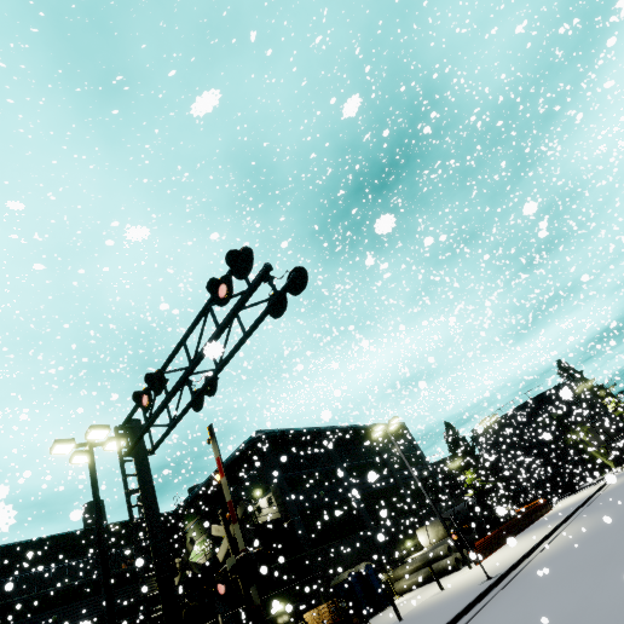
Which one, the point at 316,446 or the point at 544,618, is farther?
the point at 316,446

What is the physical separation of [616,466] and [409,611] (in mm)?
47755

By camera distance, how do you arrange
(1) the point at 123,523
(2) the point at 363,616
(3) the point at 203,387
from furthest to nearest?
(1) the point at 123,523, (2) the point at 363,616, (3) the point at 203,387

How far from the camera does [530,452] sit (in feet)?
184

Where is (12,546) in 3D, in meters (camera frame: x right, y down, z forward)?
(-24.17, 18.89, 28.03)

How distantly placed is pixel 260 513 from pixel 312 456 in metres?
6.94

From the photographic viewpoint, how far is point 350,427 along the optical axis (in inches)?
1514

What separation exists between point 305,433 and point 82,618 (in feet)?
75.3

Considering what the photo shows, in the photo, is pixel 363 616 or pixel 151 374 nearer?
pixel 151 374

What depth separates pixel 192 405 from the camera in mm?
10541

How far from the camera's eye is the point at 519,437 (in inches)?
2255

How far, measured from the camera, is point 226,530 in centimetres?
1004

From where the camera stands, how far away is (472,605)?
13.8m

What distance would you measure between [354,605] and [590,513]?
15.7 meters

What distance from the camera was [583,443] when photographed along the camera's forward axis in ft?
176

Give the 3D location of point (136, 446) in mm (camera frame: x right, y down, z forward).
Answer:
(-5459, 4186, 11253)

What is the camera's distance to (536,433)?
56.2 m

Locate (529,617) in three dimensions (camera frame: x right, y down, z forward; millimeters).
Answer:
(5686, 8105, 10117)

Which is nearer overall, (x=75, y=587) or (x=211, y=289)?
(x=211, y=289)

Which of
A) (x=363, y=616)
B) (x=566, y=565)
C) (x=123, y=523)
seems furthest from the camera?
(x=123, y=523)

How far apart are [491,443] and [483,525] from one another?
102 feet

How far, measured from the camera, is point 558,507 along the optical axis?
119 feet

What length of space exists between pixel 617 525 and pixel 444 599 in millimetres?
7866
